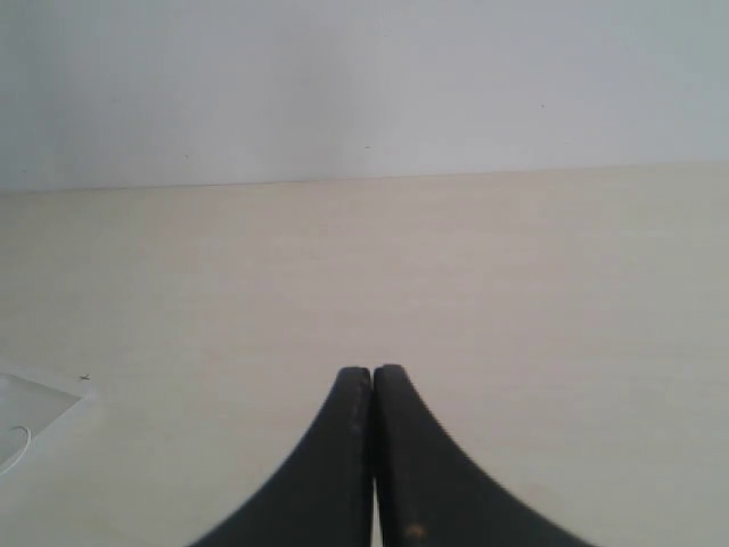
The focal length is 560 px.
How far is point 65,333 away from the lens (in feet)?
1.661

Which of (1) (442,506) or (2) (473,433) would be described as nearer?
(1) (442,506)

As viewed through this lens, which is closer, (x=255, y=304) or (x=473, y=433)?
(x=473, y=433)

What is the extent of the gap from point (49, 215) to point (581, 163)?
27.22 inches

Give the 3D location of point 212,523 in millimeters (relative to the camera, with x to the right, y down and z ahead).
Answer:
(-88, 159, 331)

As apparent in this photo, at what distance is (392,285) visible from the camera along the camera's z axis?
527 mm

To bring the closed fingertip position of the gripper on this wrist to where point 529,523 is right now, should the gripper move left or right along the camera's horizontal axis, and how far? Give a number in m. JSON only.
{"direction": "right", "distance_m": 0.017}

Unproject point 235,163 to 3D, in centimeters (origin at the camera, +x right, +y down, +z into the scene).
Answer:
(-17.5, -12.1, 77.1)

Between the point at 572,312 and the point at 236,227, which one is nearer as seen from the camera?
the point at 572,312

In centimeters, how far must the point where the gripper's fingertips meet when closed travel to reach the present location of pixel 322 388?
30.8

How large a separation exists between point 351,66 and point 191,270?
311 mm

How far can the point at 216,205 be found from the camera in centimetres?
72.1

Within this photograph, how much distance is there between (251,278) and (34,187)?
0.471 meters

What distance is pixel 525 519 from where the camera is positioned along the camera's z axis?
0.065 metres

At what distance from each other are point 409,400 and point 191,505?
29.7cm

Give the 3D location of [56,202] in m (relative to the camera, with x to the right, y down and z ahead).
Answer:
(-0.421, -0.068, 0.779)

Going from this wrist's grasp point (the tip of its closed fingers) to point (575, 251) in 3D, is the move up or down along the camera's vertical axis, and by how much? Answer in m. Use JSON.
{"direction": "up", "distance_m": 0.034}

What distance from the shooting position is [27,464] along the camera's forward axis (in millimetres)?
382

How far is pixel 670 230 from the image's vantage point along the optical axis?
1.843 feet

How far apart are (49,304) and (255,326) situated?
0.715 ft

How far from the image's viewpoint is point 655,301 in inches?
18.42

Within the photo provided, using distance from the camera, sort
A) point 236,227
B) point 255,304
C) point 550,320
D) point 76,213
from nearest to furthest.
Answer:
point 550,320 → point 255,304 → point 236,227 → point 76,213

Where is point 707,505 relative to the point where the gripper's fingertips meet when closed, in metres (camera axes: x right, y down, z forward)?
(0.188, 0.106, 0.190)

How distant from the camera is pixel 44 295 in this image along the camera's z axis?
56.5 centimetres

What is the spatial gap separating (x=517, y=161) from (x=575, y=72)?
0.124 meters

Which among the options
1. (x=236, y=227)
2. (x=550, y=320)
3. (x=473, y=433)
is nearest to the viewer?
(x=473, y=433)

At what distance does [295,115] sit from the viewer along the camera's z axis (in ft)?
2.382
